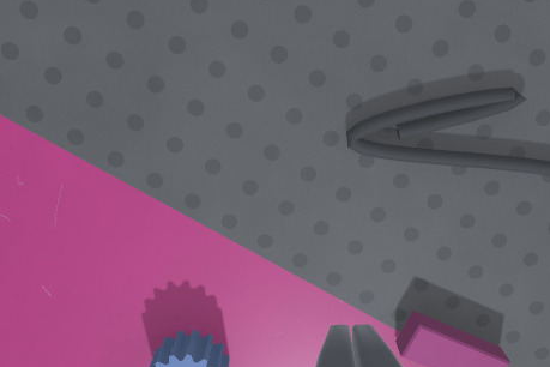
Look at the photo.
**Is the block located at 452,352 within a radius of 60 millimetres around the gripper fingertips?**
no

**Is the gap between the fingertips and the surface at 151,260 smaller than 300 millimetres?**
yes

